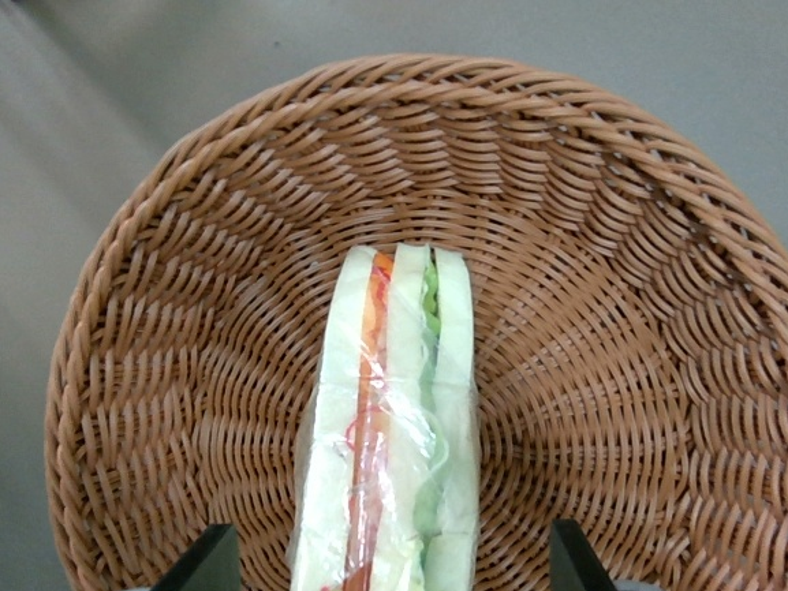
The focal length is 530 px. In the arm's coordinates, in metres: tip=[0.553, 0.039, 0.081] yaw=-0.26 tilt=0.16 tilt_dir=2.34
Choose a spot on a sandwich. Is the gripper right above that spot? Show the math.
Sandwich: pixel (392, 463)
Going straight down, the gripper lands at: (390, 504)
Offset right in the picture ~ 0.004 m
Offset up in the picture ~ 0.018 m
Picture right, in the arm's axes = (cos(yaw), sin(yaw)) = (cos(-0.26), sin(-0.26)) = (0.966, -0.257)
Picture up, in the arm's axes = (-sin(yaw), cos(yaw)) = (0.257, 0.966)
Move = offset right * picture right + offset up * picture up = 0.004 * (0.966, -0.257) + 0.018 * (0.257, 0.966) = (0.008, 0.016) m
Goal = tip + move = (0.553, 0.039) + (0.008, 0.016) = (0.561, 0.055) m
Distance to move = sqrt(0.008**2 + 0.016**2) = 0.018 m
Lined up (within 0.02 m)? 0.018 < 0.02, so yes
